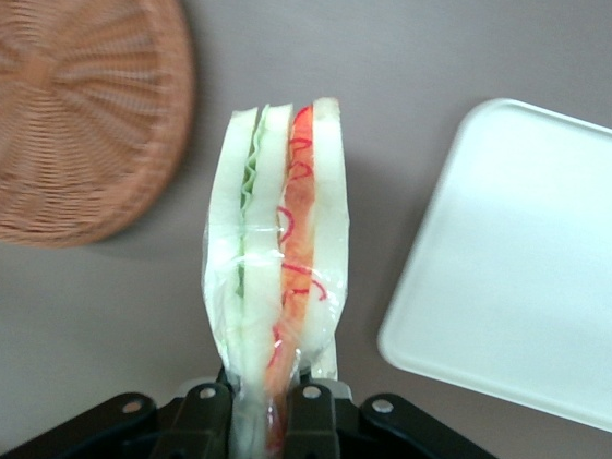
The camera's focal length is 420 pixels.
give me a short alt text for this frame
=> A gripper holds a plastic-wrapped sandwich above a table with a woven round item and a white tray.
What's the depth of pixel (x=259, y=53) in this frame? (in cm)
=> 34.9
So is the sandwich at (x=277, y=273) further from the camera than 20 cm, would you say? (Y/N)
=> N
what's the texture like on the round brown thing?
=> It has a woven wicker texture with strands radiating out from the center.
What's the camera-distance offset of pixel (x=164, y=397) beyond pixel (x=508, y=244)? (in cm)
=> 9.6
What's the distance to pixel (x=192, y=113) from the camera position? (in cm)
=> 36.8
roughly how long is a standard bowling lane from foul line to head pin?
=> It's 60 feet, or about 18.3 meters.
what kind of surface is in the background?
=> It's a plain, smooth gray surface, like a tabletop.
